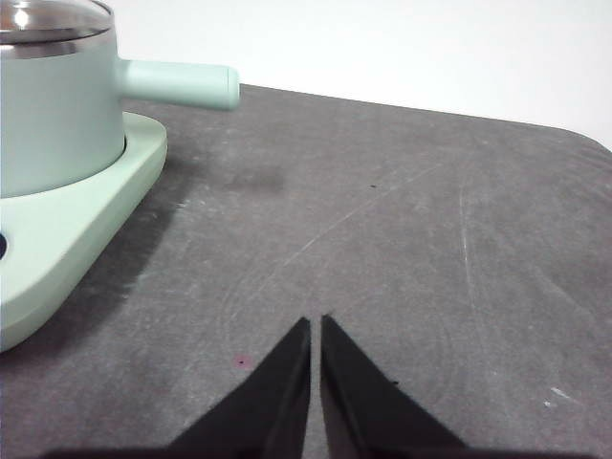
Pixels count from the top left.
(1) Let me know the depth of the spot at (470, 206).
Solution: 448 millimeters from the camera.
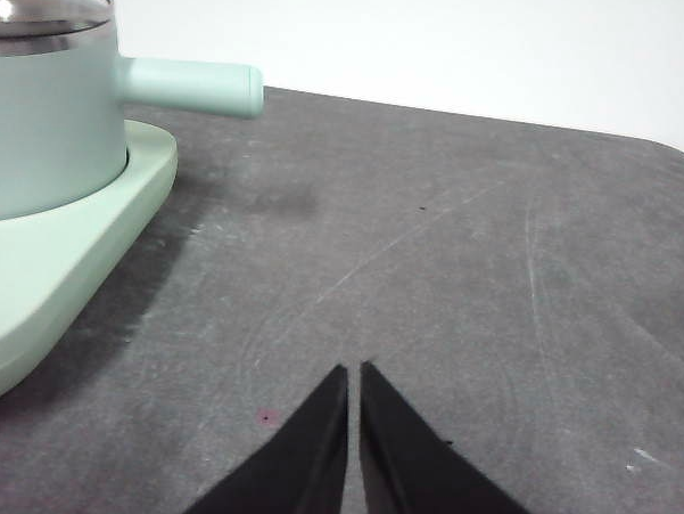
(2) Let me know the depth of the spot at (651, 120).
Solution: 691 millimeters from the camera.
